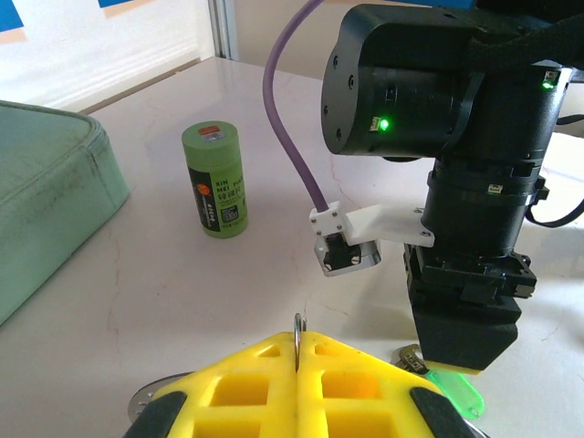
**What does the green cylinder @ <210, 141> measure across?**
~0.048 metres

